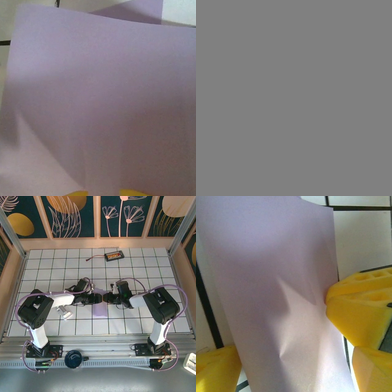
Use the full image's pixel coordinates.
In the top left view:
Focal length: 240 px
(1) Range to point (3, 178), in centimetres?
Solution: 12.5 centimetres
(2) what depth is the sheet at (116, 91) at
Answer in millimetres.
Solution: 104 millimetres
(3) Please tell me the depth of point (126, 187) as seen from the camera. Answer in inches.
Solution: 3.9 inches
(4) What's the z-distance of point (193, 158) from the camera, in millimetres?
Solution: 80 millimetres
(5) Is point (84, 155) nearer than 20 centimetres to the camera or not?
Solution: yep
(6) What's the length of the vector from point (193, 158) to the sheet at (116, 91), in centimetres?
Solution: 4.1 centimetres
